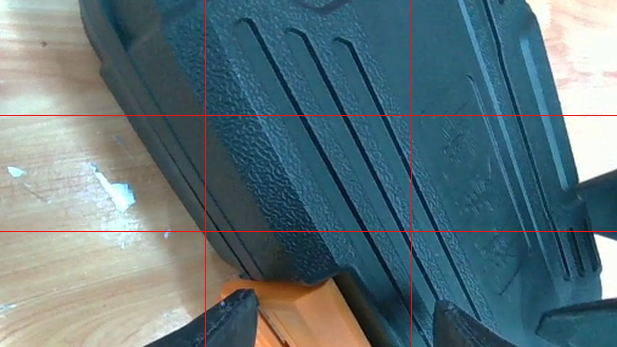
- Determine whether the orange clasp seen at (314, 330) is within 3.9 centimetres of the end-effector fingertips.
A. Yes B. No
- A.
